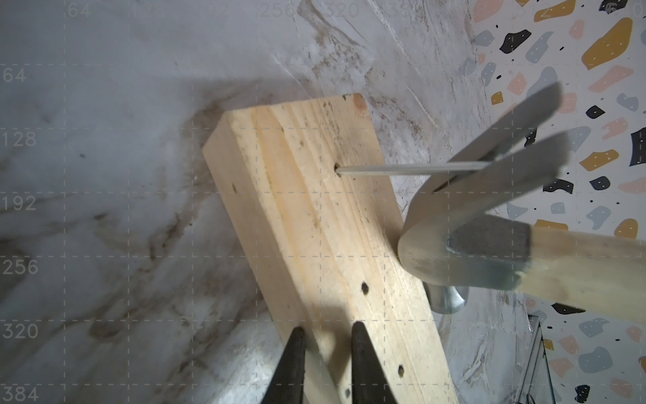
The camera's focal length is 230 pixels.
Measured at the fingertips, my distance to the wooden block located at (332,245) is four centimetres.
